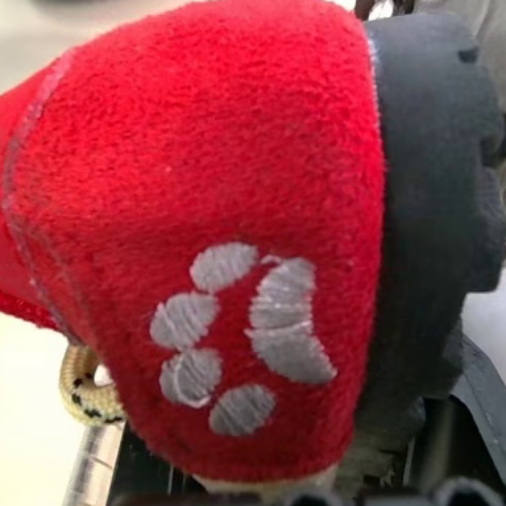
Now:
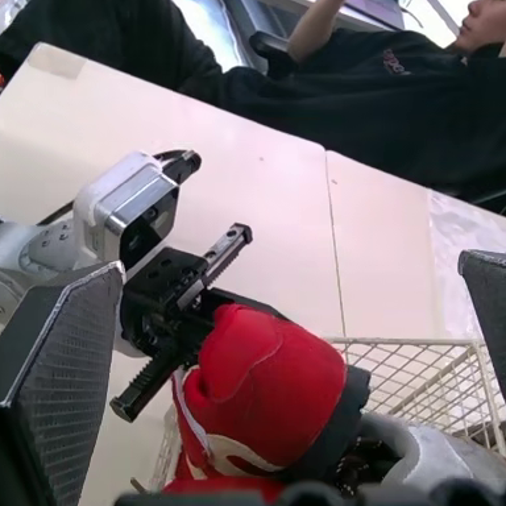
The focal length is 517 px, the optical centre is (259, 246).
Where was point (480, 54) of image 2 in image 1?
out of view
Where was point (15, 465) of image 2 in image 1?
on the gripper
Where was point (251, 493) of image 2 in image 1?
on the gripper
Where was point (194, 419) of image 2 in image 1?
moved
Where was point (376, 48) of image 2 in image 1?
out of view
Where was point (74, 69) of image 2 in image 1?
out of view
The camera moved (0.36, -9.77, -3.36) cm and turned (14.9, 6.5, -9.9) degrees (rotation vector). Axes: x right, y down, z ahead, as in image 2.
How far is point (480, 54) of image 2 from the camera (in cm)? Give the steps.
Match in image 1: out of view, so can't triangulate
Depth by eye ≈ 91.2 cm
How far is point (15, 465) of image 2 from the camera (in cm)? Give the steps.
Match in image 1: it moves with the camera, so can't triangulate
Depth by eye ≈ 6.4 cm
